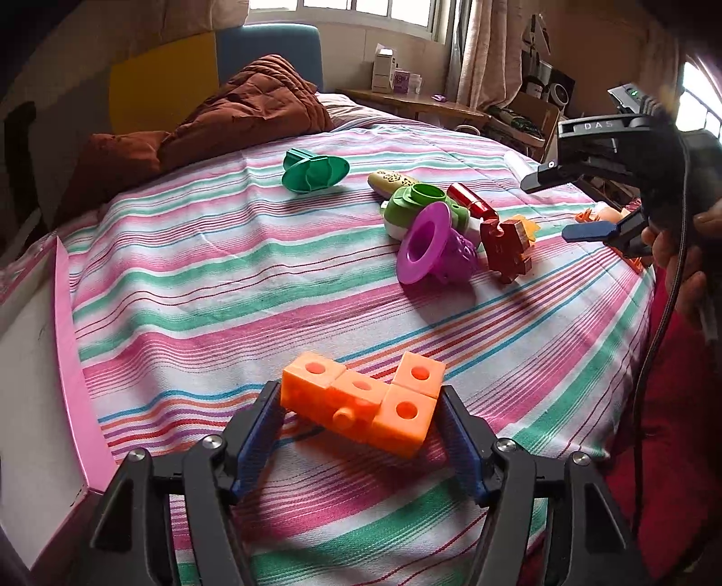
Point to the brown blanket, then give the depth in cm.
(x=217, y=122), 29.9 cm
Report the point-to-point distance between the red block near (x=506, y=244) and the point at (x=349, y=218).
~13.0 cm
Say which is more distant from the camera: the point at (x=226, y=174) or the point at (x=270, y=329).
The point at (x=226, y=174)
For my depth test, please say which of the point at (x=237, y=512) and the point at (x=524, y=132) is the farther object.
The point at (x=524, y=132)
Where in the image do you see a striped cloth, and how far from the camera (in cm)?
(x=226, y=289), 16.2 cm
